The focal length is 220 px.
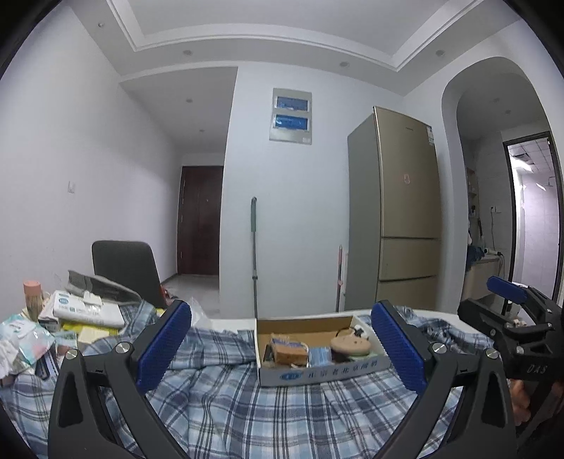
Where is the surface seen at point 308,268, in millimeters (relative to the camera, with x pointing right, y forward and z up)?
(194, 1568, -222)

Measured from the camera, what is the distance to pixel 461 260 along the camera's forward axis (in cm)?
131.3

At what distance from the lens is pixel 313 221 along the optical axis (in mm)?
1567

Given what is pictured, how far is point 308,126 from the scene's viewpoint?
5.044ft

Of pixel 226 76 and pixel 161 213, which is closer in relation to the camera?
pixel 226 76

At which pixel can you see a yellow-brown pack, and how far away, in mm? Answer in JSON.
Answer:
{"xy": [287, 353], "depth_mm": 305}

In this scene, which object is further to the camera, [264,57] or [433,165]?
[264,57]

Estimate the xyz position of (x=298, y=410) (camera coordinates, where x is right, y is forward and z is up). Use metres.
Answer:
(0.023, 0.227, -0.234)

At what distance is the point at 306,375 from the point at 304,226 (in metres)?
1.316

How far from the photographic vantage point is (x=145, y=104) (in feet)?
6.177

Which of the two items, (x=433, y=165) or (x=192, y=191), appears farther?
(x=192, y=191)

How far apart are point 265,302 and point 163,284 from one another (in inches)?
97.30

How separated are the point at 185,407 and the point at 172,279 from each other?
387.0 centimetres

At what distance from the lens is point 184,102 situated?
6.656 ft

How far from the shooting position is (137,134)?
200.2 centimetres

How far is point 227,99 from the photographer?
81.04 inches

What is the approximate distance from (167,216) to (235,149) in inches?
99.97

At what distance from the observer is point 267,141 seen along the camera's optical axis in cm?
150.4
